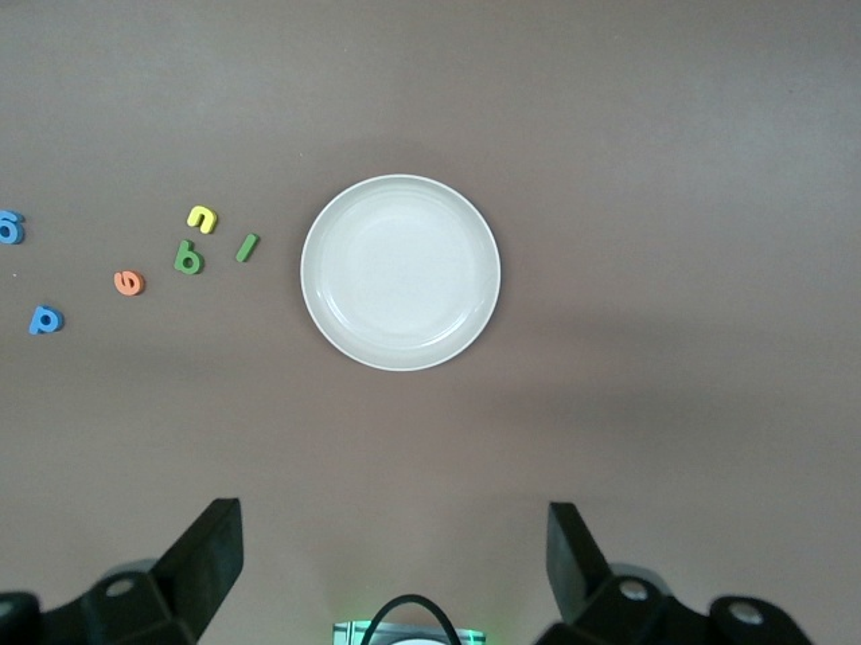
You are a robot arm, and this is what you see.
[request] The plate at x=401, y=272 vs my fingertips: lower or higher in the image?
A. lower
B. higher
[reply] B.
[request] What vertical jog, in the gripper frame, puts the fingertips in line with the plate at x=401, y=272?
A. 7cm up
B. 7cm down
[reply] A.
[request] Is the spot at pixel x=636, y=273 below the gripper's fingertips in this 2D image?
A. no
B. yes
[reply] A.
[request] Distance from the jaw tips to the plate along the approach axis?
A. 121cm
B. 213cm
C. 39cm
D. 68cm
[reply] C.
